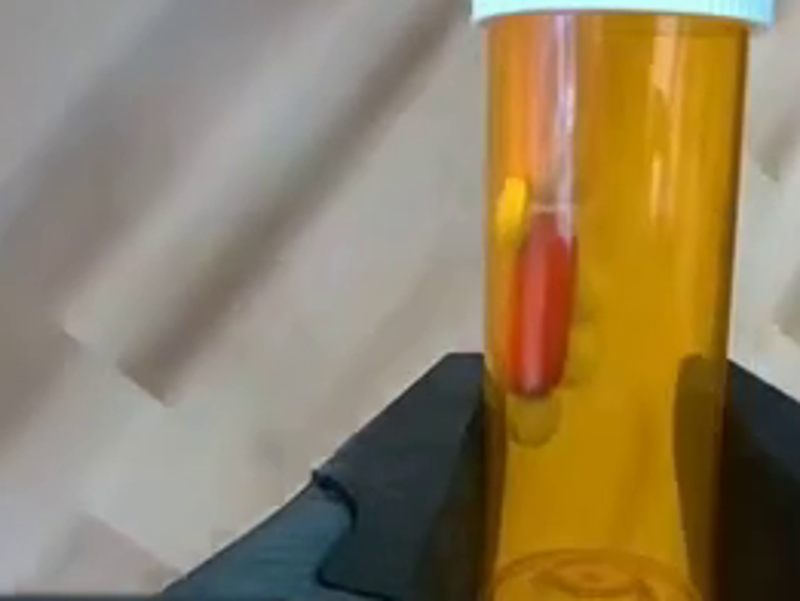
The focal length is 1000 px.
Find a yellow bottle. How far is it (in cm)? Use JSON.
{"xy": [617, 4], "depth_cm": 8.3}
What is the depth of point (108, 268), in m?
0.321
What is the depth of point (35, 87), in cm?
31.3
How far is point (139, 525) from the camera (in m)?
0.321
